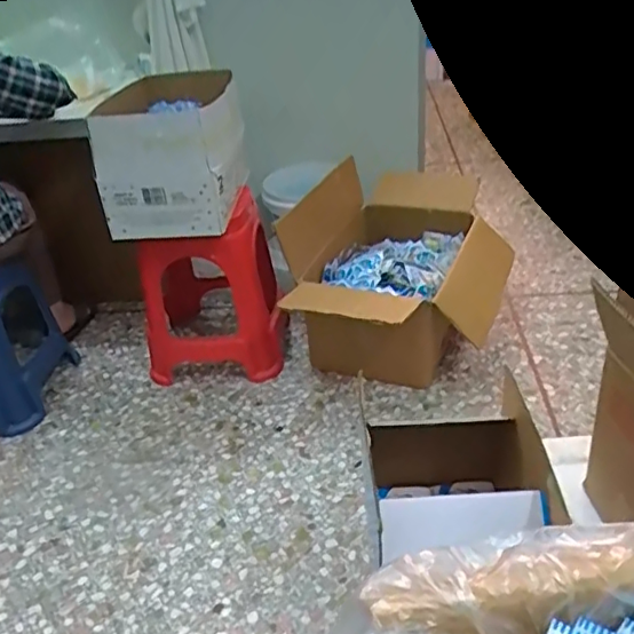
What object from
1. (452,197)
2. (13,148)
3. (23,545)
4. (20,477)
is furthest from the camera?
(452,197)

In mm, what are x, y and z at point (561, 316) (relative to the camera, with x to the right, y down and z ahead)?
(742, -2, 1948)

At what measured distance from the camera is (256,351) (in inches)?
71.00

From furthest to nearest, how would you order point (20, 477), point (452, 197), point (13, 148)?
point (452, 197) → point (13, 148) → point (20, 477)

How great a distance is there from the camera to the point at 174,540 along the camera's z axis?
1344 mm

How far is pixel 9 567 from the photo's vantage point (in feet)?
4.361

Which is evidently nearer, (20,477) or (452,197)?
(20,477)

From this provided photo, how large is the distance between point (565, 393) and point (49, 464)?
4.298 ft

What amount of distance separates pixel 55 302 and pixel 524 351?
138.9cm

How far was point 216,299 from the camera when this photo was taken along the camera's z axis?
6.975 ft

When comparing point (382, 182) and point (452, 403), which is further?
point (382, 182)

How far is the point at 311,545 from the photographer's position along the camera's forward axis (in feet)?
4.315

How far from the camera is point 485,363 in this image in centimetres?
176.1

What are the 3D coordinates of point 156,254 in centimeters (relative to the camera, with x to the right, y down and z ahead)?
(-39.6, -15.4, 158.1)

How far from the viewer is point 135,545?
1341 mm

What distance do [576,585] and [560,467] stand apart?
710 mm

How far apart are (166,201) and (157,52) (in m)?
0.656

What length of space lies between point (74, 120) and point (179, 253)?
0.538m

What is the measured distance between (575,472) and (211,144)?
0.958 metres

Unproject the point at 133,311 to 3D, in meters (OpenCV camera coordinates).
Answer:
(-0.613, -0.017, 2.140)

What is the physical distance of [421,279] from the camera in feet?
5.871

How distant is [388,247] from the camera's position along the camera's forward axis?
196.3cm

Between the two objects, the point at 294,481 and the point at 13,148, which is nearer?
the point at 294,481
